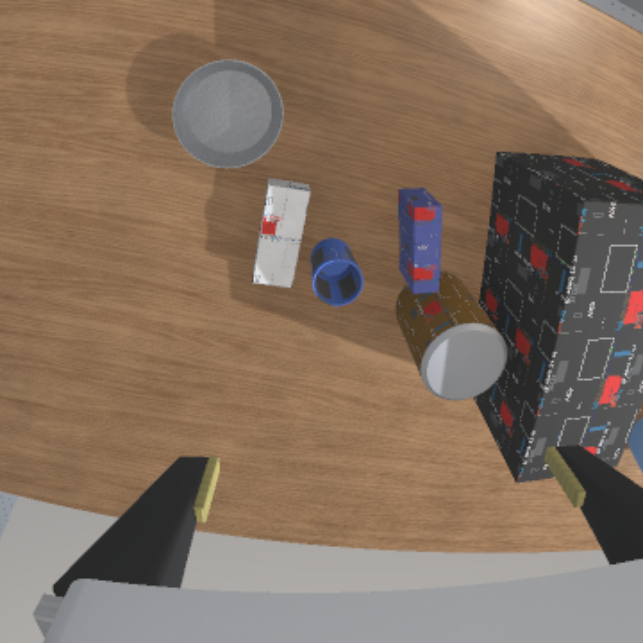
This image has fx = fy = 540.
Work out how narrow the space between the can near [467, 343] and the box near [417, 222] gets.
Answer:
0.5 cm.
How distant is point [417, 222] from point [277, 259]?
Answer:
12.1 cm.
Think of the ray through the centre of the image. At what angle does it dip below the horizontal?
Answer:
61 deg.
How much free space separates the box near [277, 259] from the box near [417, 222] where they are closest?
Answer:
7.8 cm.
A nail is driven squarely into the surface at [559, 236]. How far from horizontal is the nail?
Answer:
0 deg.
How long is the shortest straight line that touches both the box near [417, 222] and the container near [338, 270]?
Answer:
4.1 cm.
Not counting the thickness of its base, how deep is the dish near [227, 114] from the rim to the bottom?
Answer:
2.0 cm.
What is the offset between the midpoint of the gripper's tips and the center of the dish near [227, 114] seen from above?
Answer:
7.3 cm.
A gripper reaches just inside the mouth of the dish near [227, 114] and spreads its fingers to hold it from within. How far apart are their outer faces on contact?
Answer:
8.5 cm.
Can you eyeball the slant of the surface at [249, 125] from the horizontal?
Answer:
0 deg.
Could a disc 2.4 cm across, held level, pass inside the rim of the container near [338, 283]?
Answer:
Yes.
